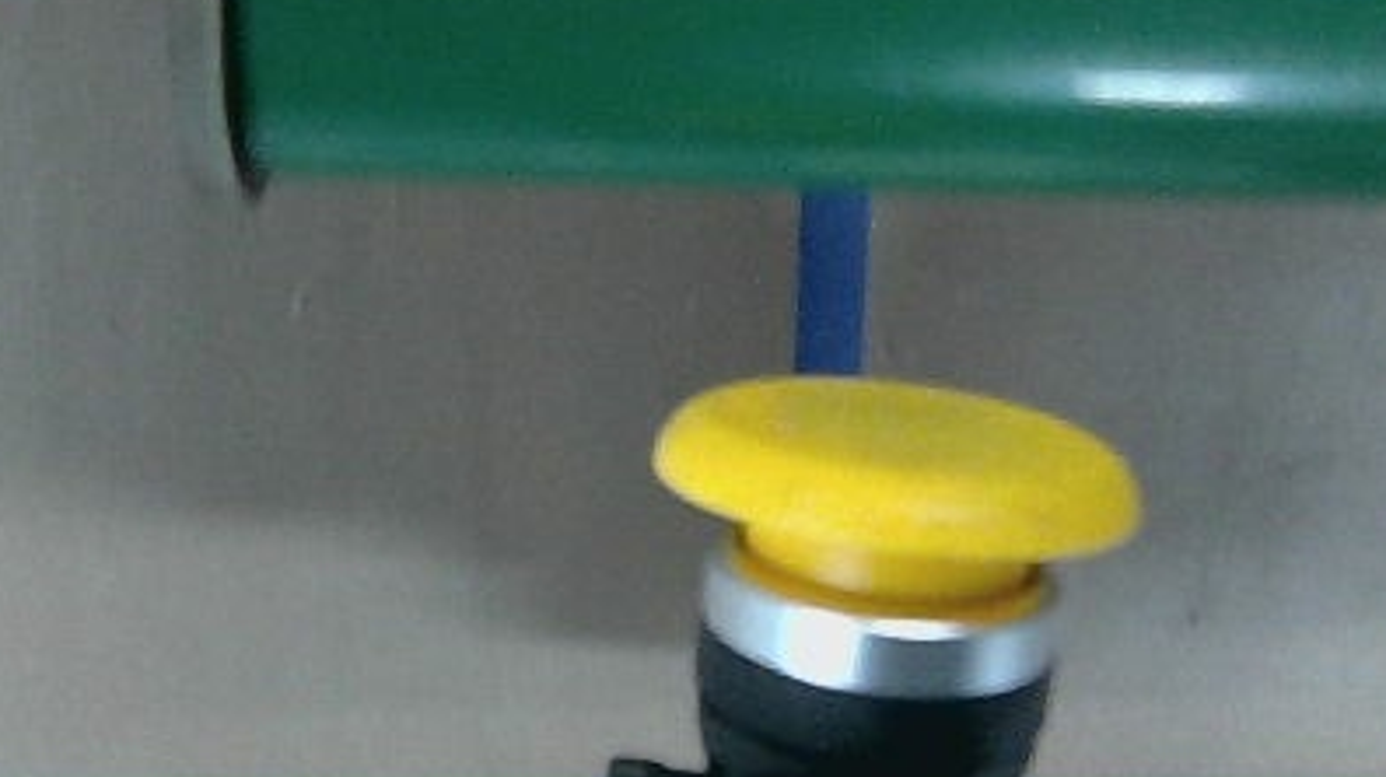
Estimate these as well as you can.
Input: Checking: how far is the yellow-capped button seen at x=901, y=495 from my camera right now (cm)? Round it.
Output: The camera is 13 centimetres from the yellow-capped button seen at x=901, y=495.
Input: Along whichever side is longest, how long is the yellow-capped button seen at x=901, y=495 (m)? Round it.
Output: I'd put the yellow-capped button seen at x=901, y=495 at 0.04 metres.
